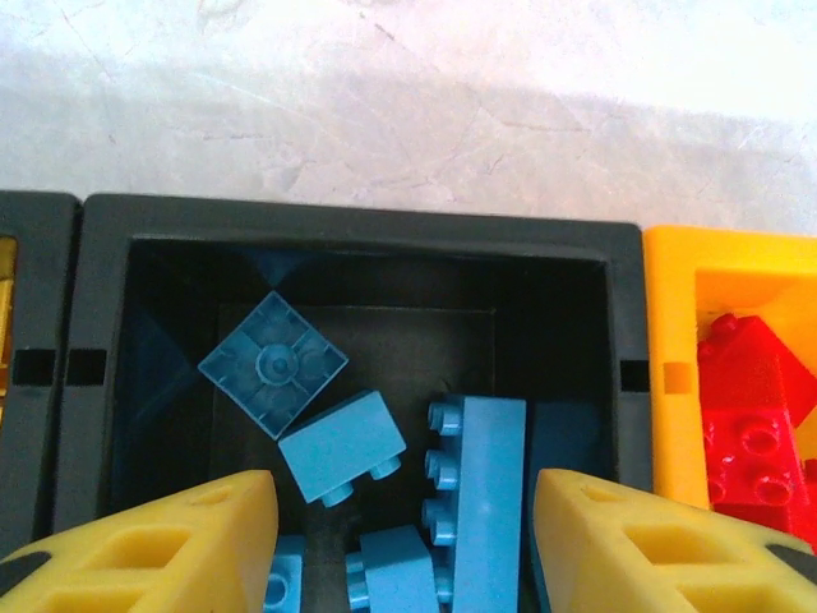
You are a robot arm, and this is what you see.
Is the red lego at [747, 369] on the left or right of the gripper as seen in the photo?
right
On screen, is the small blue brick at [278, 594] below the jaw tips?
yes
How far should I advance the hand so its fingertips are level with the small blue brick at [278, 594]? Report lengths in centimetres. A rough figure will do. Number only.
2
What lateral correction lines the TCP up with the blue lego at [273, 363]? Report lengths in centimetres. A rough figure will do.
left 4
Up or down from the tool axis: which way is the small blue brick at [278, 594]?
down
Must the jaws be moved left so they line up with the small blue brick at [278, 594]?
yes
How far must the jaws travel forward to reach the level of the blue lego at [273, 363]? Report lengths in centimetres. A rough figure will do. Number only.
6
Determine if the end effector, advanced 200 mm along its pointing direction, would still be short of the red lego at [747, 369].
no
